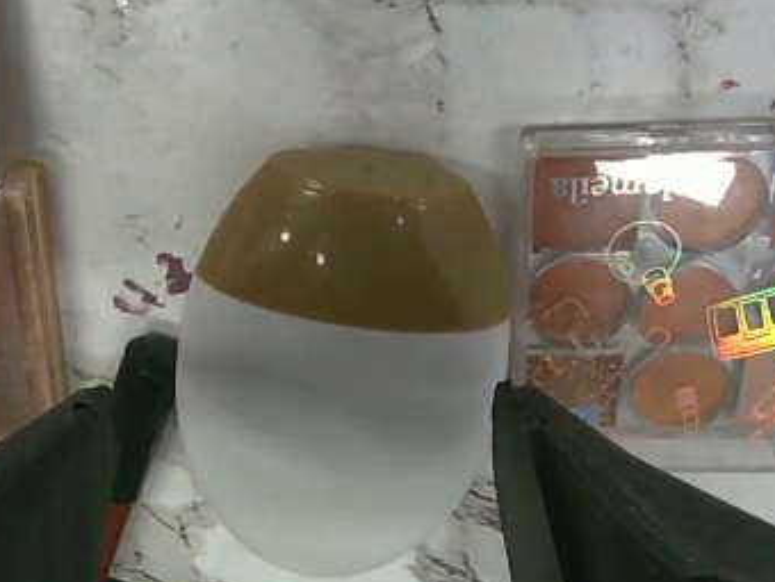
> which way to nudge the arm for the small palette at (712,263), left or right
Tell me briefly.
The answer is right.
> Tell me whether the jaws would still fall short of the small palette at (712,263) once pushed 1cm along their axis.
yes
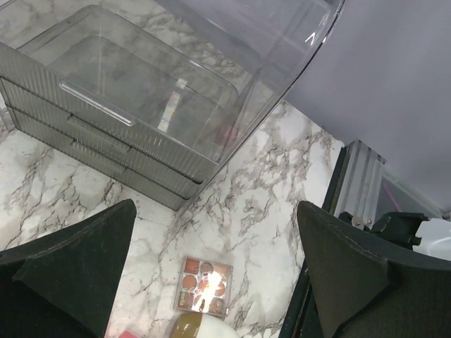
> which way to nudge the arm for the palette, left or right
Tell me briefly.
The answer is left.
> Tell me whether the jaws would still fall short of the ribbed grey drawer at (30,126) once pushed 12cm along their axis.
yes
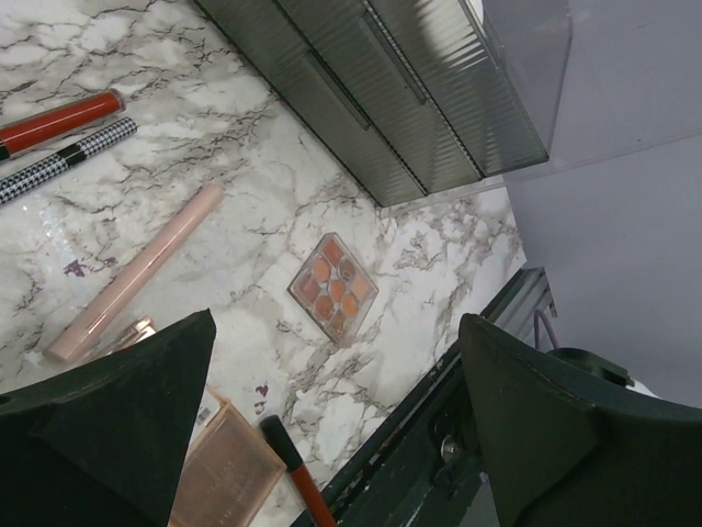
> which way to nudge the arm for the red tube at (25,134), left or right
Tell me briefly.
The answer is left.
> Tell me whether the jaws would still fall short of the houndstooth pencil once pushed 10cm along their axis.
no
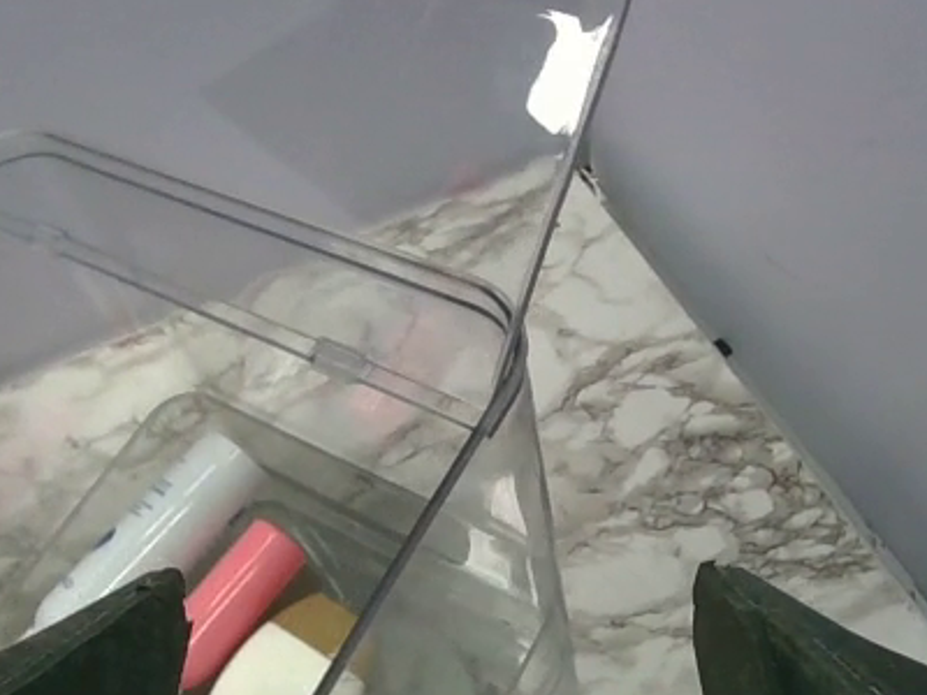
> which way to nudge the arm for the white tube at (205,489), left or right
Tell me briefly.
The answer is left.
> Tell me whether the jaws would still fall short of the white tube at (205,489) once pushed 40cm along their axis.
no
